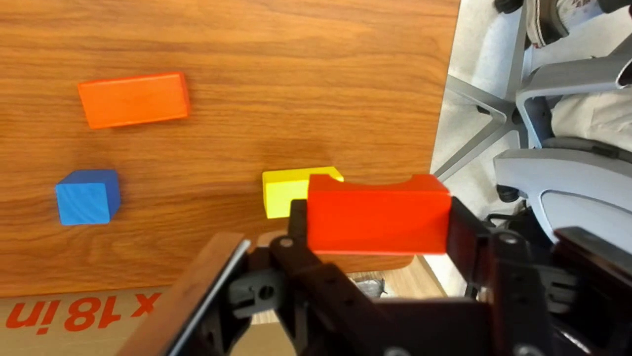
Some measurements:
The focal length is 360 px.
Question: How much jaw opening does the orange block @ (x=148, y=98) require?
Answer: 1.1 inches

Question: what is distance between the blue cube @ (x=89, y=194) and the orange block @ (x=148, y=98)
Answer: 3.0 inches

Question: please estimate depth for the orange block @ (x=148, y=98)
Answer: 9.0 inches

